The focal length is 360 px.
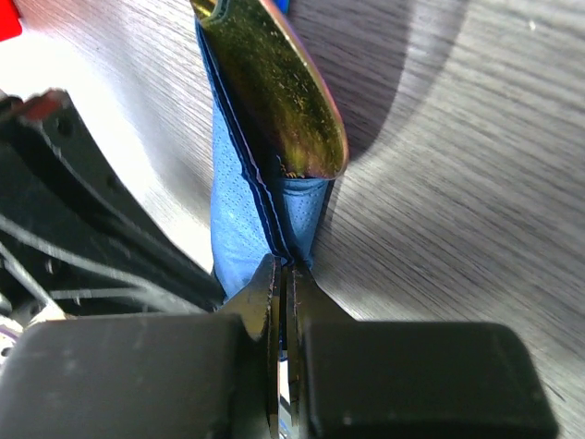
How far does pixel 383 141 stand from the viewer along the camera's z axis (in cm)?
8.4

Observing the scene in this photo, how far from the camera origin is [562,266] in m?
0.068

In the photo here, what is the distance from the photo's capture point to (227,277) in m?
0.174

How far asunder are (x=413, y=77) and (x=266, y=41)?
0.110 ft

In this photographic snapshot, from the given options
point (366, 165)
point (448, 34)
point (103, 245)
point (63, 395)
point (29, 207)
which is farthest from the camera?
point (103, 245)

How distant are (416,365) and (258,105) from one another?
0.082 meters

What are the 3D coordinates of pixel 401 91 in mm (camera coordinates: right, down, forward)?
(22, -26, 74)

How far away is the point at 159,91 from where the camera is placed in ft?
0.541

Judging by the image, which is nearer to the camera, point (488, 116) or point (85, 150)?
point (488, 116)

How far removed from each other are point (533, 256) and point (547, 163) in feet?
0.068

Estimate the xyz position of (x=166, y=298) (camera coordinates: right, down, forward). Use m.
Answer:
(-0.062, 0.039, 0.177)

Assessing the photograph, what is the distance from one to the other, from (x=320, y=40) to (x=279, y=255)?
0.073 metres

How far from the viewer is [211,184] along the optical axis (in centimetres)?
17.9

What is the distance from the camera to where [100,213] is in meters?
0.167

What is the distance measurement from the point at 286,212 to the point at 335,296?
0.160 ft

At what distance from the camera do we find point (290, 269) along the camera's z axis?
124 mm

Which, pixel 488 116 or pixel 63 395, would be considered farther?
pixel 488 116

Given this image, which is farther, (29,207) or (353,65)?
(29,207)

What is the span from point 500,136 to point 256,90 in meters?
0.059

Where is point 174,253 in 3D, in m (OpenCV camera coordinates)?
(-0.059, 0.017, 0.182)

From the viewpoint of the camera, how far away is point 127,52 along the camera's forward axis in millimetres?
167

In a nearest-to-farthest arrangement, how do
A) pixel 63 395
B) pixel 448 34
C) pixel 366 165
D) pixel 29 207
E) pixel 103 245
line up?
pixel 63 395 < pixel 448 34 < pixel 366 165 < pixel 29 207 < pixel 103 245

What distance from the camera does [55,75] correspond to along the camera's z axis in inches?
12.24
